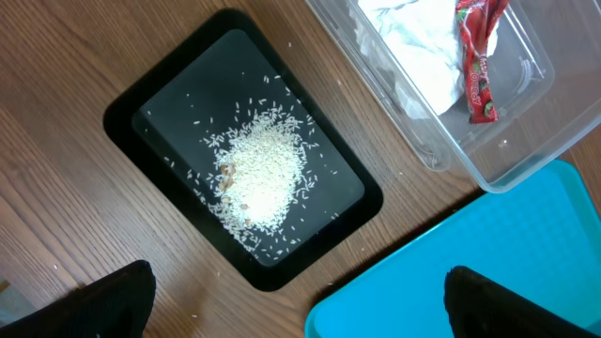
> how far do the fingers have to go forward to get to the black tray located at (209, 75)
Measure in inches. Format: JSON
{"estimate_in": 11.1}
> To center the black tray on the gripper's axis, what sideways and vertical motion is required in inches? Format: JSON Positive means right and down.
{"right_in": -4.1, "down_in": -0.7}
